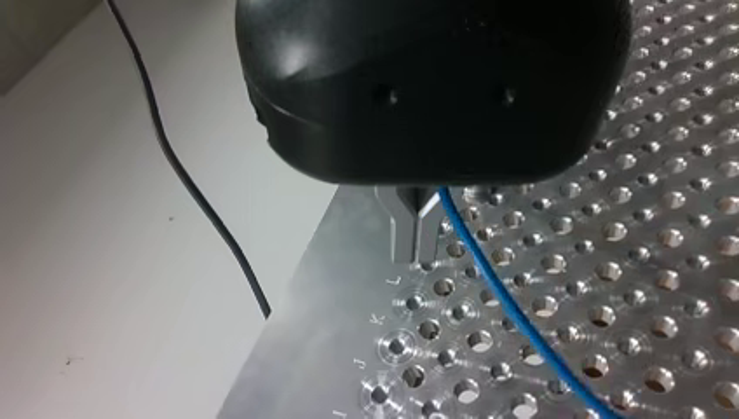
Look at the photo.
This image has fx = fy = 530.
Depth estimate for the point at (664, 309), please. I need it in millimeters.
About 191 mm from the camera.

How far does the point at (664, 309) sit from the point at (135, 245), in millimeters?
roughly 1140 mm

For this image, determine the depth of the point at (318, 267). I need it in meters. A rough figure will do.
0.24 m.

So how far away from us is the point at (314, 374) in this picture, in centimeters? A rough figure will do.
Close to 21 cm.

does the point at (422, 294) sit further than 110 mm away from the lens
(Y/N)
Y

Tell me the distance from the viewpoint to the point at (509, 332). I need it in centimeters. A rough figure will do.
It's about 20 cm away.

